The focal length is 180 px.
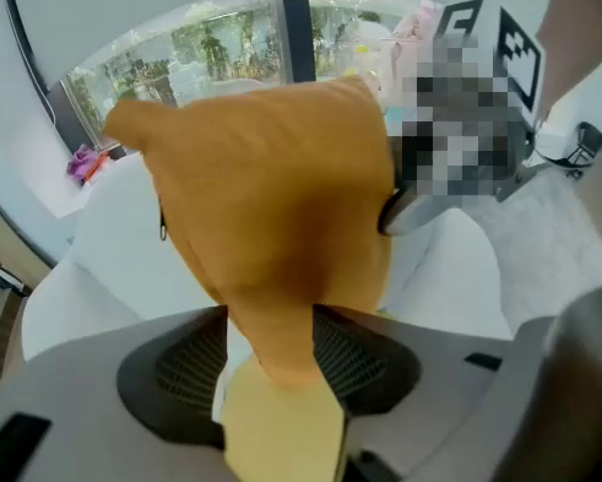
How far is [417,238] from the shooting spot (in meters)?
0.342

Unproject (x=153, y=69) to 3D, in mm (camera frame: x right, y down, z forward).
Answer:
(-545, -653, 390)

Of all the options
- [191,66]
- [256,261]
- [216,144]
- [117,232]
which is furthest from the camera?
[191,66]

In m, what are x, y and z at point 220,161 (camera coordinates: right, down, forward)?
(-0.037, -0.037, 0.076)

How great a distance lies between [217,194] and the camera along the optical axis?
0.264ft

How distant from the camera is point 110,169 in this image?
0.174 meters

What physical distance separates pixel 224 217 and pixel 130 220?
0.683 feet

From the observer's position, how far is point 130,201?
0.179 metres

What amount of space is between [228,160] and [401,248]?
0.343 meters

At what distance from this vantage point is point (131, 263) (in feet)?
0.619

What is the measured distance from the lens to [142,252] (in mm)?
193

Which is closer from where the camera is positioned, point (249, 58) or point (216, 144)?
point (216, 144)

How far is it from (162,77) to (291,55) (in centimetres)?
51.4

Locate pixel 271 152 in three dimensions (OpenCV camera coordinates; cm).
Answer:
(-1.4, -4.3, 8.2)

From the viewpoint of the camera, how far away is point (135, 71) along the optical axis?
37.5 cm

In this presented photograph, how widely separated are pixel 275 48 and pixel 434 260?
78.8cm

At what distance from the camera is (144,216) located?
187 mm

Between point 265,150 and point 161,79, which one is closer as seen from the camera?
point 265,150

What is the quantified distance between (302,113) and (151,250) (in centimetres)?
24.3

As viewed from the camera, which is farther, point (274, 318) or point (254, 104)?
point (274, 318)

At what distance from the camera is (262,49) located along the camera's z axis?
446mm

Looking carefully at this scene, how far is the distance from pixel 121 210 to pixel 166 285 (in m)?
0.120

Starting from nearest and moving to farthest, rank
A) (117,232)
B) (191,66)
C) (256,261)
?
(256,261) → (117,232) → (191,66)
